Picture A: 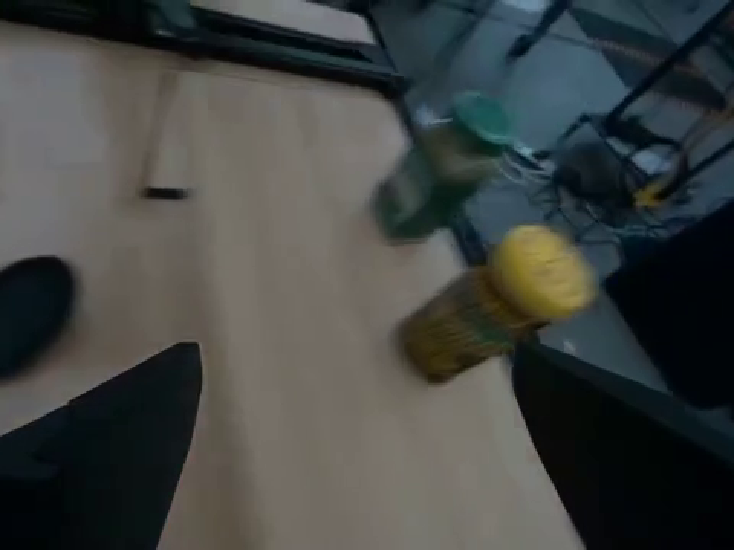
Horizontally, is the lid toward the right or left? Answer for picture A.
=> Right
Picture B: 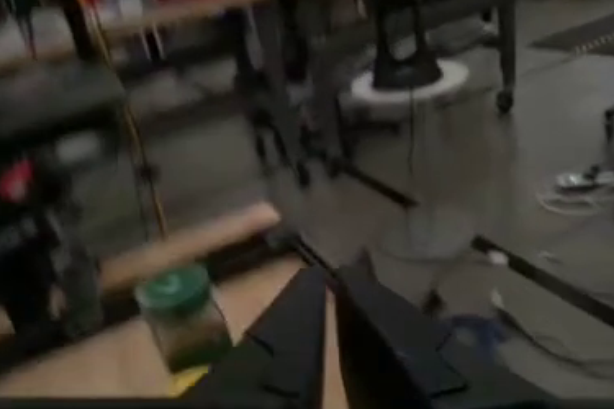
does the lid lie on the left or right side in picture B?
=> Left
